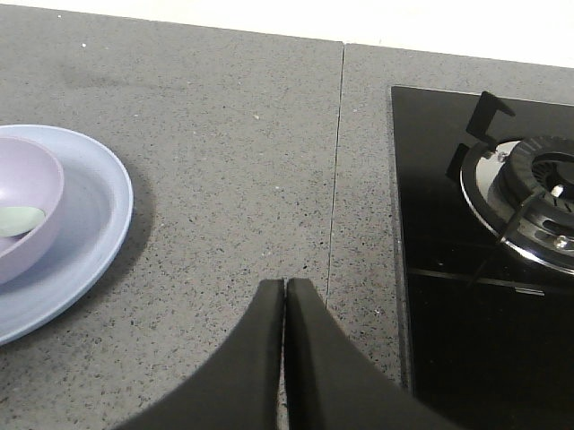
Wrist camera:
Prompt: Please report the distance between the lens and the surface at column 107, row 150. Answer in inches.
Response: 15.6 in

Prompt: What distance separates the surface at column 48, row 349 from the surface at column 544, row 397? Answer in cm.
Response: 33.1 cm

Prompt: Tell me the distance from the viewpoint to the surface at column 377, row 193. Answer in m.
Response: 0.423 m

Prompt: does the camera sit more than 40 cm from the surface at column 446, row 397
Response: nope

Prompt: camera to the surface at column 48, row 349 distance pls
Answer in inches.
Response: 11.9 in

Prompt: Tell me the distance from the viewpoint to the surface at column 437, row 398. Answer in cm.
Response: 29.1 cm

